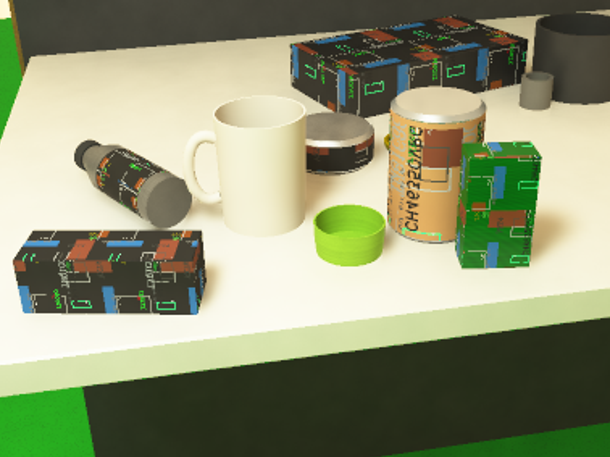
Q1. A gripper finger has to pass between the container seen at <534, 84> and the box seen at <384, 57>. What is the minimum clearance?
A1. 5 centimeters

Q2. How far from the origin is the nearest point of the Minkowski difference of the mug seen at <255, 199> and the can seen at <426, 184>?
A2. 7 centimeters

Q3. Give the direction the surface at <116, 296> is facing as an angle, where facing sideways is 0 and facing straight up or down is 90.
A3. 0 degrees

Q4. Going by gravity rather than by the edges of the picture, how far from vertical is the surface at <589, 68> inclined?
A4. 2 degrees

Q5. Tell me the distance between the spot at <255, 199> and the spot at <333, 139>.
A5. 14 centimeters

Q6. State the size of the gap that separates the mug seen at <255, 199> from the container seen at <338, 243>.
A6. 3 centimeters

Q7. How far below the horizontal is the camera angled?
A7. 29 degrees

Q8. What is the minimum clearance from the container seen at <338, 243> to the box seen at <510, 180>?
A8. 5 centimeters

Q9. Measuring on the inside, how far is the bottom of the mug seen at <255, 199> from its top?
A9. 9 centimeters

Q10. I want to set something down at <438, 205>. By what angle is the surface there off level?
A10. 90 degrees

